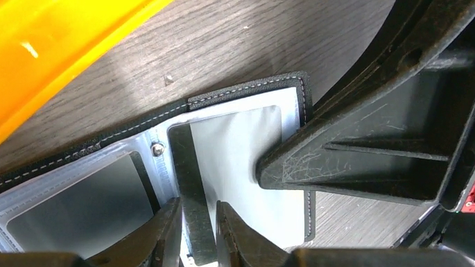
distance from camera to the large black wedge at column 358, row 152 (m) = 0.139
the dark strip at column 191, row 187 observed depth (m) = 0.149
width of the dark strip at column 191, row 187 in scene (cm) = 1.2
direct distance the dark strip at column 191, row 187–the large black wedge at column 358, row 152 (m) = 0.081
